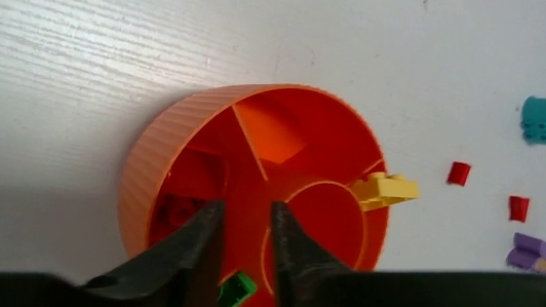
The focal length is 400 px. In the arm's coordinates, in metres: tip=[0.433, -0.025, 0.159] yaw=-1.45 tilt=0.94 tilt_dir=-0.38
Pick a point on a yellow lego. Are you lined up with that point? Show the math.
Yellow lego: at (382, 190)
Spot straight below the gripper: (246, 208)
Error right in the picture ≈ 0.091 m
Error up in the picture ≈ -0.004 m
Picture right, in the arm's axes = (cos(yaw), sin(yaw)) = (cos(-1.45), sin(-1.45)) = (0.121, -0.993)
Picture up, in the arm's axes = (-sin(yaw), cos(yaw)) = (0.993, 0.121)
Move = error right × picture right + error up × picture up = 0.091 × (0.121, -0.993) + (-0.004) × (0.993, 0.121) = (0.007, -0.091) m
Target = tip + move = (0.433, -0.025) + (0.007, -0.091) = (0.440, -0.116) m
Length of the move = √(0.007² + (-0.091)²) = 0.091 m
Lined up (within 0.02 m)? 0.091 ≥ 0.02, so no
